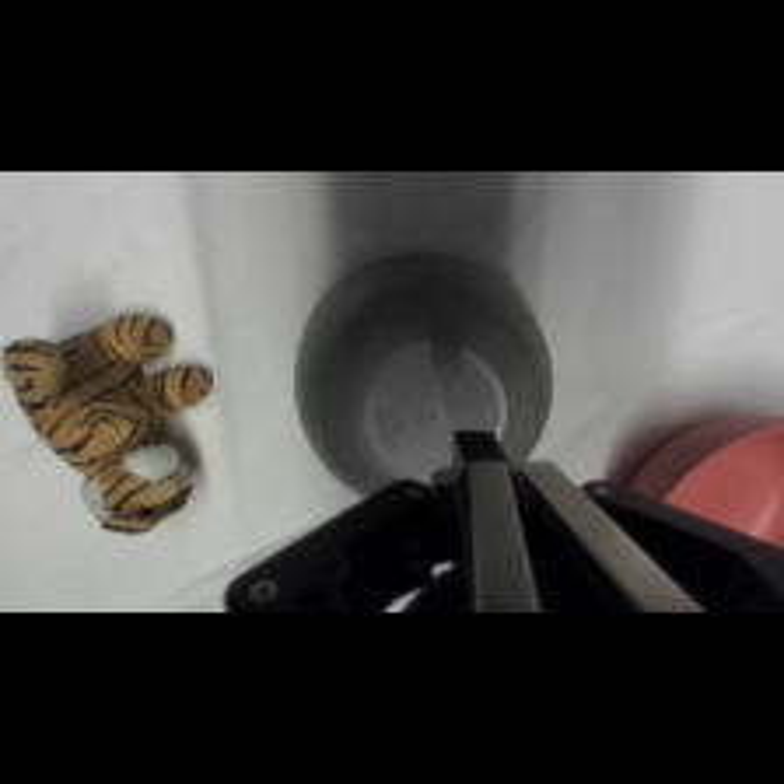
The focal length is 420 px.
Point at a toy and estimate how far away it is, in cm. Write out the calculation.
Pixel: (89, 397)
Endpoints: (78, 337), (187, 495)
Apparent size = √((187 − 78)² + (495 − 337)²) = 192 px
True size ≈ 11.9 cm
Depth = focal length × true size ÷ apparent size = 420 × 11.9 ÷ 192 = 26.0 cm
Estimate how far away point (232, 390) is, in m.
0.294
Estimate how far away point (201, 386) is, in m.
0.279
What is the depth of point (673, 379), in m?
0.307
